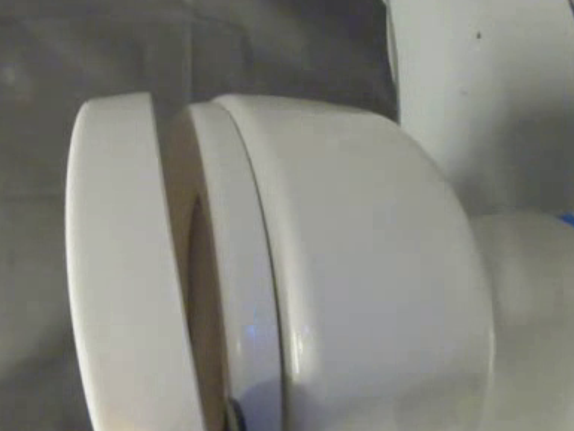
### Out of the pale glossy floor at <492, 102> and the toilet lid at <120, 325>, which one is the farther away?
pale glossy floor

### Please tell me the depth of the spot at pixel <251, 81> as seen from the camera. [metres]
0.77

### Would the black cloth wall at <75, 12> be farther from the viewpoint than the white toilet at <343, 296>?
Yes.

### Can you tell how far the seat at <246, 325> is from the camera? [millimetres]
161

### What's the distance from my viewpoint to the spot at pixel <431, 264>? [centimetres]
19

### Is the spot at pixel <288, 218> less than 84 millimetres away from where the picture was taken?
No.

